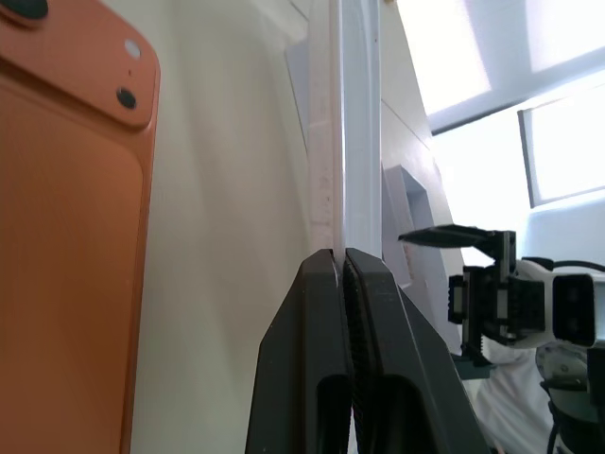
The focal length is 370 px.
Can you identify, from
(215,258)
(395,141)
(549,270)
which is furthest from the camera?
(395,141)

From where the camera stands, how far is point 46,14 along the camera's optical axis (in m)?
0.104

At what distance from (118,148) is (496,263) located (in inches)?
9.24

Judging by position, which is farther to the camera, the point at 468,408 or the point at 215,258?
the point at 215,258

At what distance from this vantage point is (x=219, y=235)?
175 mm

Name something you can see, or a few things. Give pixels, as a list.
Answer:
- phone (66, 236)

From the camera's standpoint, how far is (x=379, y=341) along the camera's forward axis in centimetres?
6.1

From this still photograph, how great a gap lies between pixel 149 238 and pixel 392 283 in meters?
0.101

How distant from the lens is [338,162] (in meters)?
0.097

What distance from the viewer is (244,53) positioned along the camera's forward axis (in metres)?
0.234

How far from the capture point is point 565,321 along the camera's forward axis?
222mm

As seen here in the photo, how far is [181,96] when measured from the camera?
0.177 meters

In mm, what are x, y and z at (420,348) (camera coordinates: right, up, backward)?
(20, -20, -63)

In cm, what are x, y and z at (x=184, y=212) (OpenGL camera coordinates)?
(-5.1, 0.7, -16.0)

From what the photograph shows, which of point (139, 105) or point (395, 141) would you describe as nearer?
point (139, 105)

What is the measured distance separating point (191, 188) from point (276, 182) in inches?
2.65

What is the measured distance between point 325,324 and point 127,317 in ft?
0.253

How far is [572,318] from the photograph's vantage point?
0.717 feet
